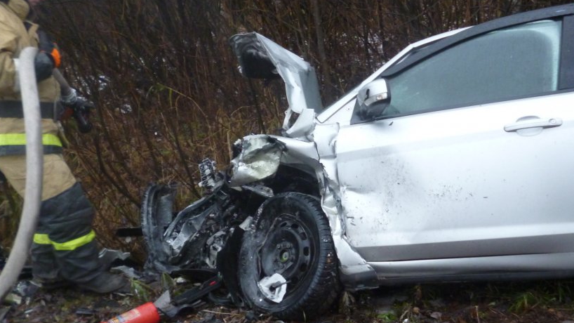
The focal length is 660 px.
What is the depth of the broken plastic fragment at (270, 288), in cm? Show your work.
Edge pixels: (277, 273), (277, 303)
Physical size ≈ 18.1 cm
Size in the image = 303 − 273 = 30 px
Depth = focal length × physical size ÷ size in the image = 660 × 18.1 ÷ 30 = 398.2 cm
